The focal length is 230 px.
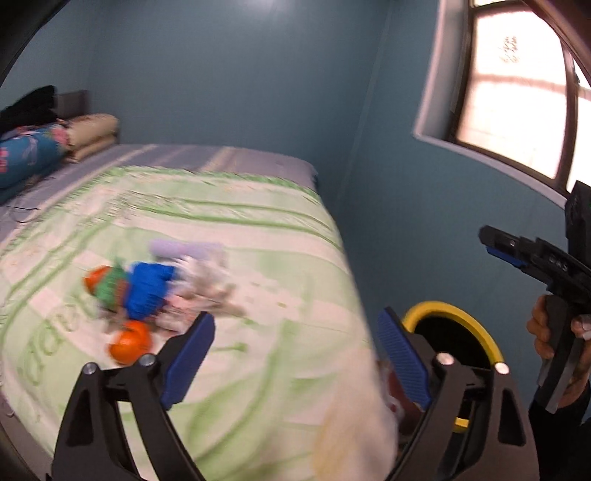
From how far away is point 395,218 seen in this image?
0.943m

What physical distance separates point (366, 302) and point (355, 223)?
0.552 metres

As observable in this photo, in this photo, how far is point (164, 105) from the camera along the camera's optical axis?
132.4cm

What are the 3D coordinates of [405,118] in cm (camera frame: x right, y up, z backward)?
(54.2, 65.2, -88.7)

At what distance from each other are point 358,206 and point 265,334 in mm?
1264

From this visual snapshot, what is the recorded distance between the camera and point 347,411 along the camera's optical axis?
8.90 inches

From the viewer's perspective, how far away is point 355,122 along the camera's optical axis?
1.492m

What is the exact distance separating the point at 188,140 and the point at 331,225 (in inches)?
60.04

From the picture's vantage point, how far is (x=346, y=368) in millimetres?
277

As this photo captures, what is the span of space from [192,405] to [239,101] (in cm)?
178.4

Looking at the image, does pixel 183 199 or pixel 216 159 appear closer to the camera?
pixel 183 199

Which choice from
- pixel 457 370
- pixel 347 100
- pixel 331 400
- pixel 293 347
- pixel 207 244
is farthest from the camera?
pixel 347 100

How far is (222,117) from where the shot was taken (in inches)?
57.10

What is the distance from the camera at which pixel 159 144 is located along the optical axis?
4.796ft

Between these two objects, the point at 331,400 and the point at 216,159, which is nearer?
the point at 331,400

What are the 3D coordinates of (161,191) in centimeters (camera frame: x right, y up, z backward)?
(-44.6, 19.8, -63.7)

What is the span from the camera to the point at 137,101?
125.5 cm

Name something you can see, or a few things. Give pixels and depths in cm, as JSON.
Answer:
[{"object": "green bedspread", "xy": [258, 259], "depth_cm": 44.4}]
